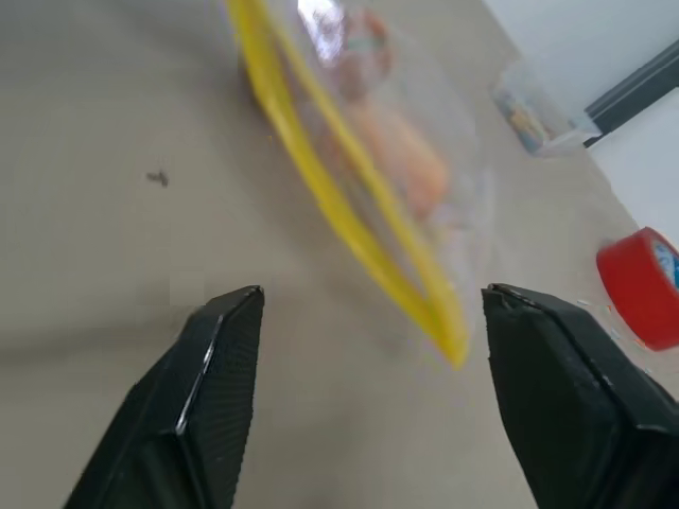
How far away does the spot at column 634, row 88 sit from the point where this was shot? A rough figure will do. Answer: 0.73 m
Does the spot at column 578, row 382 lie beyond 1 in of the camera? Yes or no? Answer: Yes
